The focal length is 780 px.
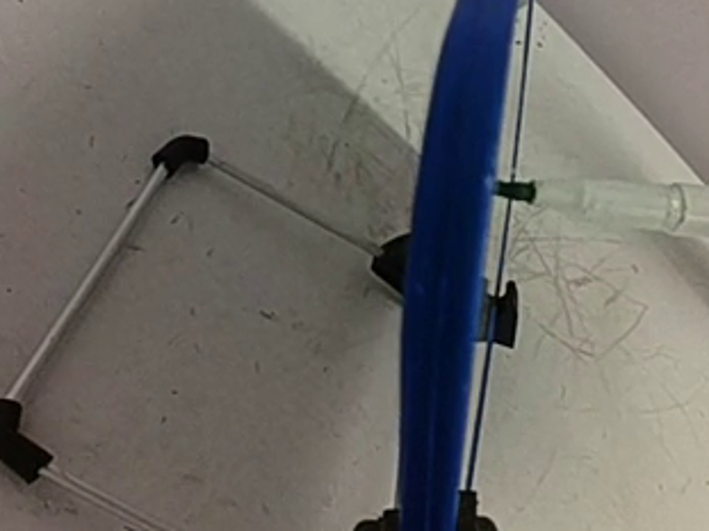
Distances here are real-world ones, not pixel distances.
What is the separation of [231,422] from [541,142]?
0.328 m

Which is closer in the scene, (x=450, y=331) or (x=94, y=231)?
(x=450, y=331)

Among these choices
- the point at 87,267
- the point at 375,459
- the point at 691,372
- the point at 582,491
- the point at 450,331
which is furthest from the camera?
the point at 691,372

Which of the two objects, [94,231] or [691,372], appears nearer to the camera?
[94,231]

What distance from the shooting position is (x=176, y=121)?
12.62 inches

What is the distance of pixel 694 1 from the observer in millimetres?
611

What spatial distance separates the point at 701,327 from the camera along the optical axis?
0.505 metres

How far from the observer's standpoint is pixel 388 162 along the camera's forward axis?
393 millimetres

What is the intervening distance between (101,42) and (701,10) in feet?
1.732

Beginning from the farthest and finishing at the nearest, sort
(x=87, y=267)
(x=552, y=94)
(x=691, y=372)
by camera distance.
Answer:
(x=552, y=94), (x=691, y=372), (x=87, y=267)

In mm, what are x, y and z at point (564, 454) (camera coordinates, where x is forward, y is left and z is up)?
(352, -97, -91)

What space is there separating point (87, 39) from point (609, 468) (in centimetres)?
31.6

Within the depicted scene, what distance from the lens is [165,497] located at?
233 mm

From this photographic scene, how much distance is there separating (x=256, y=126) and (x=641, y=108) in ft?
1.494

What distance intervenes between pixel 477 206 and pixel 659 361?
16.94 inches

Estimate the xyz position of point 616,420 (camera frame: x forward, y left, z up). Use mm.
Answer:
(389, -136, -84)

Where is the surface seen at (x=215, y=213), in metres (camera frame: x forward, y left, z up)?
(0.309, 0.056, 0.020)

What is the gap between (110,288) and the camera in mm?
262

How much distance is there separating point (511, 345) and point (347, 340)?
0.098 metres

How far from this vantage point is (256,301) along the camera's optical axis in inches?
11.72

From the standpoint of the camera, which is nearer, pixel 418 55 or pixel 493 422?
pixel 493 422

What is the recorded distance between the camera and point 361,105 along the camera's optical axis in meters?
0.408

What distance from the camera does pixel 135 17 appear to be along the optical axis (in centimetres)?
33.8
